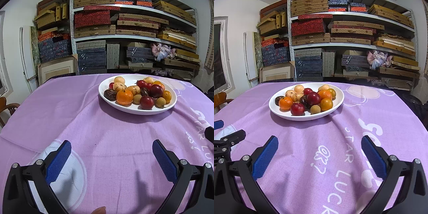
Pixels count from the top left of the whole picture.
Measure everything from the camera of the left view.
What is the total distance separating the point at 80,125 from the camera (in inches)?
8.91

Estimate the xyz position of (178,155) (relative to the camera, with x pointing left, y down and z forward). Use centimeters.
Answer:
(-14.1, 9.5, 14.8)

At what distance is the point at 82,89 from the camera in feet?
1.348

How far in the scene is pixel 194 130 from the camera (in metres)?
0.187

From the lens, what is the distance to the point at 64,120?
257 mm

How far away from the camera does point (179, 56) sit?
101.0cm

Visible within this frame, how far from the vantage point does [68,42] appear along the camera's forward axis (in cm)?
113.6

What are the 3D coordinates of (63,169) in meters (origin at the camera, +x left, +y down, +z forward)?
(0.081, 0.112, 0.145)

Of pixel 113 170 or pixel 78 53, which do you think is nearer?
pixel 113 170

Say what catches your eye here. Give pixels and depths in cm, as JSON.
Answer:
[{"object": "orange mandarin", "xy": [124, 97], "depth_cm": 26.3}, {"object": "white oval plate", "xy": [146, 111], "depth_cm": 21.6}, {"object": "purple tablecloth", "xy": [112, 132], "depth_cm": 22.0}]

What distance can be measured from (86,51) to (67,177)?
4.576 feet

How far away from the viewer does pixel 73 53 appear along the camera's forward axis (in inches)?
47.13

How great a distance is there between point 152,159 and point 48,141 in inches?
8.96

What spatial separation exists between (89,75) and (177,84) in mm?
486

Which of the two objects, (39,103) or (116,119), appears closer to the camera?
(116,119)

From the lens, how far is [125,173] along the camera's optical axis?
0.141 meters

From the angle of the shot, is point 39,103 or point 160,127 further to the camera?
point 39,103

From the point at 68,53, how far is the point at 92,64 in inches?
15.97
